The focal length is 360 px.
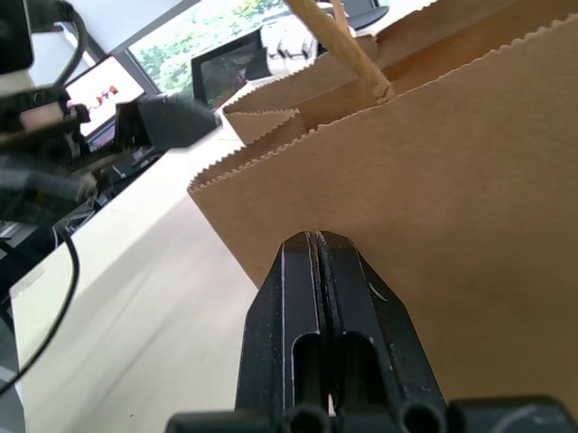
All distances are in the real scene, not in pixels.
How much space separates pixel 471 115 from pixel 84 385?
1.108 ft

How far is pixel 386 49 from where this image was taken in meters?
0.188

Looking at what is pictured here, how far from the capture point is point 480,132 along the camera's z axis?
72 mm

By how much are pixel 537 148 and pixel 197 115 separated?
14.2cm

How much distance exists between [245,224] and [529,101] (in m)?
0.074

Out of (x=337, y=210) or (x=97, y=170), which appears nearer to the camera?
(x=337, y=210)

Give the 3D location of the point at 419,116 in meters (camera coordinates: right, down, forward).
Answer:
(0.028, -0.021, 0.074)

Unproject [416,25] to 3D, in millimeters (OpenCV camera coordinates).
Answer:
(67, -97, 178)

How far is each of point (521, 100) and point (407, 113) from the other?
0.021 m

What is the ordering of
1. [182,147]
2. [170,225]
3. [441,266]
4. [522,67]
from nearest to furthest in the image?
[522,67]
[441,266]
[182,147]
[170,225]

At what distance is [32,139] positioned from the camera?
15.9 cm

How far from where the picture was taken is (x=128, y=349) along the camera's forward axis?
295 millimetres

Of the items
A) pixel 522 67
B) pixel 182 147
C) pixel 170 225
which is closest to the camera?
pixel 522 67

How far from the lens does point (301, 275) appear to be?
0.251ft

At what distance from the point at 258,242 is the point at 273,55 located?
54.8cm

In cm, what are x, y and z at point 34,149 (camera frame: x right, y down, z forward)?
(-11.6, -3.2, 16.3)

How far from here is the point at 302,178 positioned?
92 millimetres

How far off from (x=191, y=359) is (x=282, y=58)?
0.483 metres

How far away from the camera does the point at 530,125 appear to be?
70mm

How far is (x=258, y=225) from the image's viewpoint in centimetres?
10.5

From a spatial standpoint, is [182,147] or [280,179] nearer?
[280,179]

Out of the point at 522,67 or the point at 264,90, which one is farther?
the point at 264,90

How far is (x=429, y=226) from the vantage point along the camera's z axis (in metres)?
0.086
